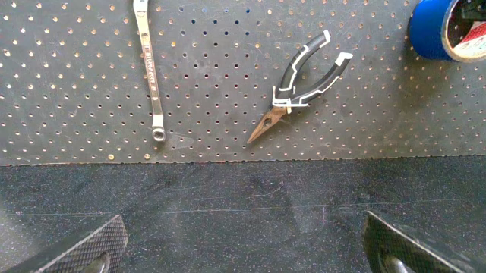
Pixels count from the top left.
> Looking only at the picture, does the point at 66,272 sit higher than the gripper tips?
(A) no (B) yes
A
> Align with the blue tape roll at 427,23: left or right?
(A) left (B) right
B
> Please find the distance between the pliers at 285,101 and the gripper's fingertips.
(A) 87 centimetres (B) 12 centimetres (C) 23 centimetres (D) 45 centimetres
C
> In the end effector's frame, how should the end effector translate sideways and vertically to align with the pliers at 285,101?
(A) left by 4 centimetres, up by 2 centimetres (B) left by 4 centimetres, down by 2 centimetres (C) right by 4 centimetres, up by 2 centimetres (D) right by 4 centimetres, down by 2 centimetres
D
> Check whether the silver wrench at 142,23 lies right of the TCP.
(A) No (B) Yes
A
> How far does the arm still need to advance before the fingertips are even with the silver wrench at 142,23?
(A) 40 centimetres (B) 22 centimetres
B
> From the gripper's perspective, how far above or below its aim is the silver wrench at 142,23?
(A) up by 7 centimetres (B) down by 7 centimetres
A
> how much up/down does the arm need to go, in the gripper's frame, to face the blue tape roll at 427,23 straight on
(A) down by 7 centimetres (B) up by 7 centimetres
B
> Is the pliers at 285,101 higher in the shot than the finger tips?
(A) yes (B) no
A
